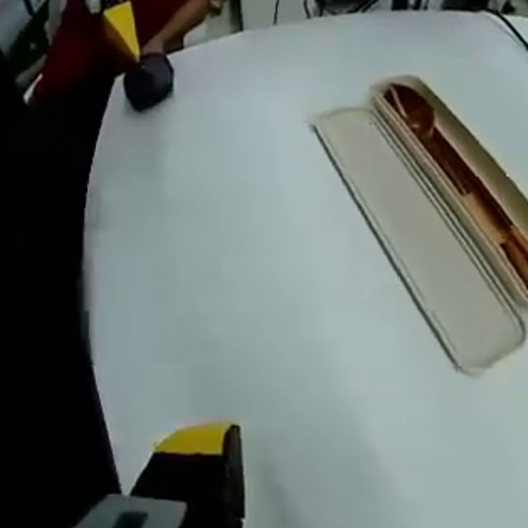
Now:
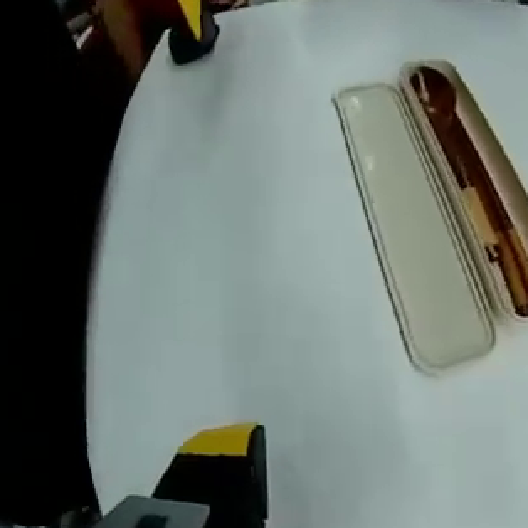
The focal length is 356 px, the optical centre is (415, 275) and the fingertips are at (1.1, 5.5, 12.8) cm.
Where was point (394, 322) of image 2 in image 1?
[428, 329]
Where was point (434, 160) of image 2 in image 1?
[427, 172]
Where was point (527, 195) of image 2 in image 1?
[522, 195]
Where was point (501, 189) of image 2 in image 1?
[496, 191]
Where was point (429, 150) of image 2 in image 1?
[420, 163]
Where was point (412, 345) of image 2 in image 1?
[453, 349]
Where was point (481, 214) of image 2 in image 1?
[483, 217]
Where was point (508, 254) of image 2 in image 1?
[515, 250]
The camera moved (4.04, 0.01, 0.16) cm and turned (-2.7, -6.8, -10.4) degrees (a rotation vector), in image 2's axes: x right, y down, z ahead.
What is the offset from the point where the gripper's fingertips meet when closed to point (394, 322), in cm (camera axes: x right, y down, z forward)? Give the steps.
Same point in image 1: (428, 329)
Lens distortion: small
Corrected for the turn = (428, 329) rotated by (2.7, 6.8, 10.4) degrees = (462, 318)
Shift in x = 462 - 394 = 68 px
Pixels from centre = 462 - 415 = 47 px
Depth = (focal length * move right - pixels from centre * move ahead) / shift = (356 * 4.04 - 47 * 0.16) / 68 = (1438.24 - 7.52) / 68 = 1430.72 / 68 = 21.0 cm
Right of the camera = (x - centre x) * depth / focal length = (394 - 415) * 21.0 / 356 = -1.2 cm
Down from the camera = (y - centre y) * depth / focal length = (322 - 275) * 21.0 / 356 = 2.8 cm
Offset = (right, down, depth) - fingertips = (-1.2, 2.8, 21.0) - (1.1, 5.5, 12.8) = (-2.3, -2.7, 8.2) cm
Between the fingers? no
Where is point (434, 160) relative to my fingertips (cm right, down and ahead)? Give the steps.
Same point in image 1: (427, 172)
Lens distortion: small
Corrected for the turn = (427, 172) rotated by (2.7, 6.8, 10.4) degrees = (491, 160)
Shift in x = 491 - 434 = 57 px
Pixels from centre = 491 - 415 = 76 px
Depth = (focal length * move right - pixels from centre * move ahead) / shift = (356 * 4.04 - 76 * 0.16) / 57 = (1438.24 - 12.16) / 57 = 1426.08 / 57 = 25.0 cm
Right of the camera ~ 1.4 cm
Down from the camera ~ -8.4 cm
Offset = (right, down, depth) - fingertips = (1.4, -8.4, 25.0) - (1.1, 5.5, 12.8) = (0.3, -13.9, 12.2) cm
Between the fingers? no
